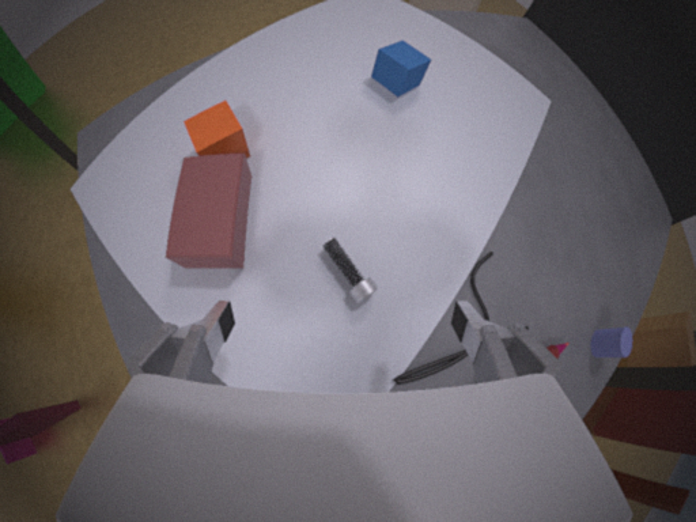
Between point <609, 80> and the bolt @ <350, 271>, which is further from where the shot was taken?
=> point <609, 80>
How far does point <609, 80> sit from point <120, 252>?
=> ~0.853 m
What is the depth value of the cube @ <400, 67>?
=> ~0.224 m
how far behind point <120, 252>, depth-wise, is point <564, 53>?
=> ~0.202 m
